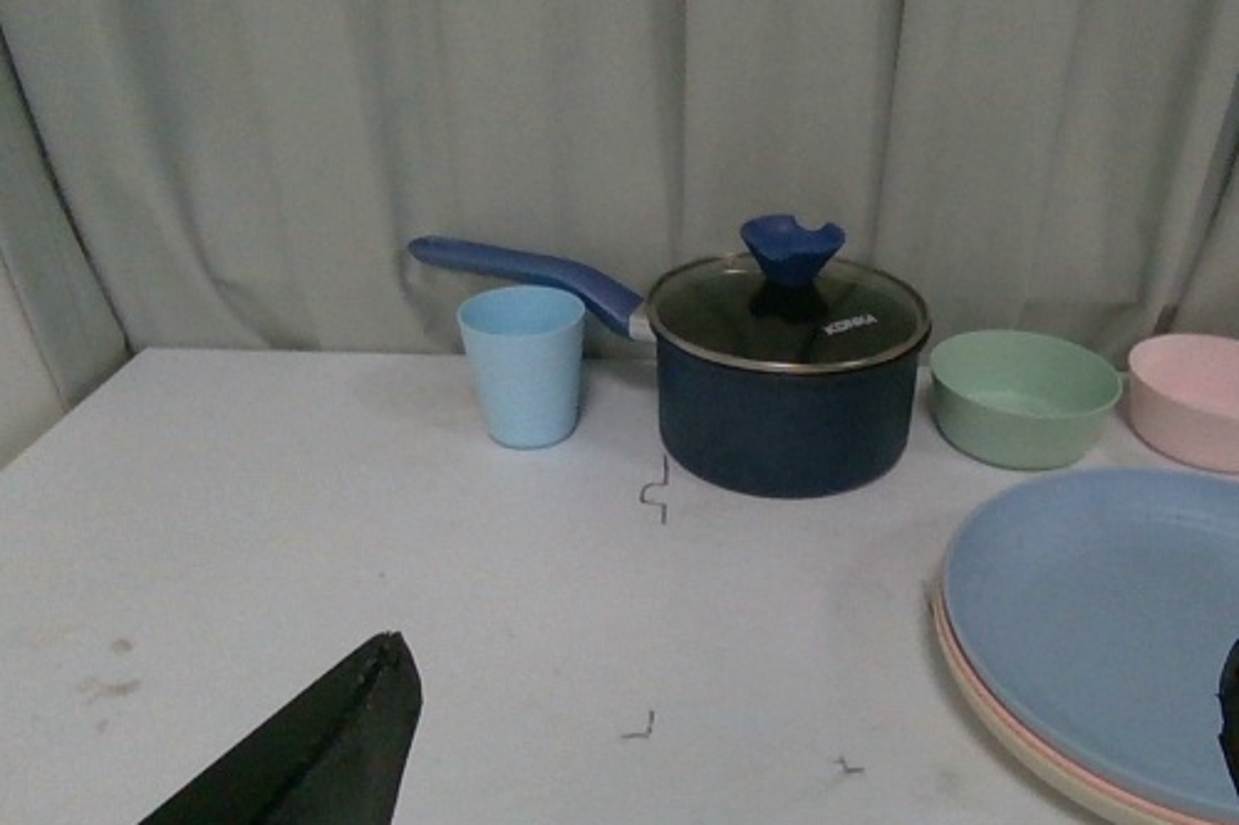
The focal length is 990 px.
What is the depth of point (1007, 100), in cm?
60.0
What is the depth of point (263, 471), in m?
0.590
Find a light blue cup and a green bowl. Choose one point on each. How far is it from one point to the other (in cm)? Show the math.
Light blue cup: at (524, 328), depth ~ 62.8 cm
Green bowl: at (997, 377), depth ~ 67.7 cm
Gap across the image ~ 31.6 cm
Depth gap = 67.7 - 62.8 = 4.9 cm
Total distance = sqrt(gap across the image**2 + depth gap**2) = sqrt(31.6**2 + 4.9**2) = 32.0 cm
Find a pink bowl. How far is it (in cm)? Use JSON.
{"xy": [1235, 432], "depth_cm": 59.7}
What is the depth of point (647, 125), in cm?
61.4
